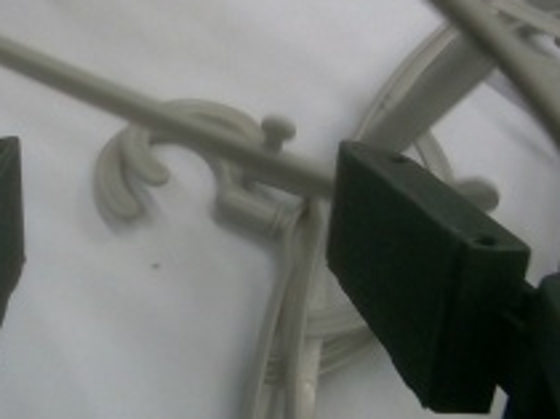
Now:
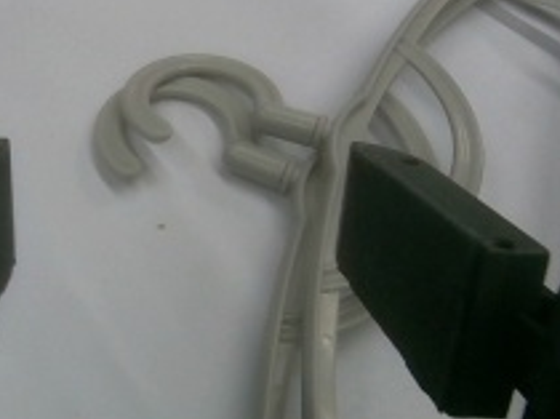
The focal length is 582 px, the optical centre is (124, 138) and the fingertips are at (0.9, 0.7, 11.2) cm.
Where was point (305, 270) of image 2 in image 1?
[291, 315]
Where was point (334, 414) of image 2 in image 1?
out of view
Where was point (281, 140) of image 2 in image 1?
[271, 187]
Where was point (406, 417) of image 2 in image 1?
out of view
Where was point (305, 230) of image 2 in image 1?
[292, 275]
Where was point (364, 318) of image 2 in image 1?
[344, 363]
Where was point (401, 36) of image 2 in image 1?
[388, 91]
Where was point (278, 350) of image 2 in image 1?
[262, 391]
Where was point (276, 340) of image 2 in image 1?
[261, 380]
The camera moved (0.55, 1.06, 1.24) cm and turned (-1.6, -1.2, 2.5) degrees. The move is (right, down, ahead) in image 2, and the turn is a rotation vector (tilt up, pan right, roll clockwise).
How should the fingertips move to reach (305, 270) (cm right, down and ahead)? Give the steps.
Same point in image 1: (291, 315)
Lens distortion: small
Without the rotation = (291, 315) rotated by (1.6, 1.2, -2.5) degrees = (310, 291)
Shift in y = 291 - 270 = 21 px
Pixels from centre = 291 - 138 = 153 px
Depth = (focal length × move down - pixels from centre × move ahead) / shift = (582 × 1.06 - 153 × 1.24) / 21 = (616.92 - 189.72) / 21 = 427.2 / 21 = 20.3 cm
Right of the camera = (x - centre x) × depth / focal length = (305 - 124) × 20.3 / 582 = 6.3 cm
Down from the camera = (y - centre y) × depth / focal length = (270 - 138) × 20.3 / 582 = 4.6 cm
From the fingertips = (right, down, depth) - fingertips = (6.3, 4.6, 20.3) - (0.9, 0.7, 11.2) = (5.4, 3.9, 9.1) cm
Between the fingers? no
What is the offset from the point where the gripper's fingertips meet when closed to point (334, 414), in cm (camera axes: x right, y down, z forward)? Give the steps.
Same point in image 1: out of view, so can't triangulate
Depth by eye ≈ 16.5 cm
Right of the camera = (x - centre x) × depth / focal length = (334 - 124) × 16.5 / 582 = 6.0 cm
Down from the camera = (y - centre y) × depth / focal length = (414 - 138) × 16.5 / 582 = 7.8 cm
From the fingertips = (right, down, depth) - fingertips = (6.0, 7.8, 16.5) - (0.9, 0.7, 11.2) = (5.1, 7.1, 5.3) cm
Between the fingers? no
